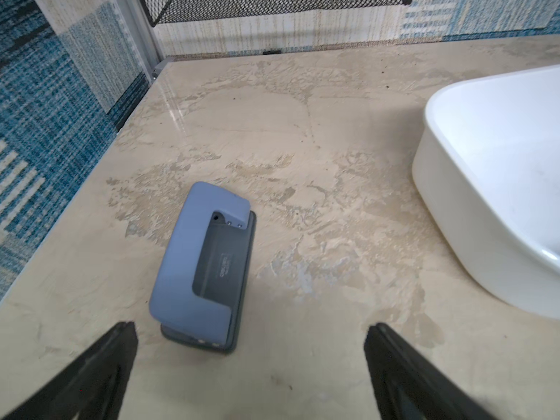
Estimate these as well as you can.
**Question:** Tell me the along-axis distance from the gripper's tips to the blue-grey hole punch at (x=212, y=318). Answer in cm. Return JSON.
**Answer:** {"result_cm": 3.8}

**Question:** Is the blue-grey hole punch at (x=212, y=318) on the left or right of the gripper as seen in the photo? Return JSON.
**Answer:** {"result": "left"}

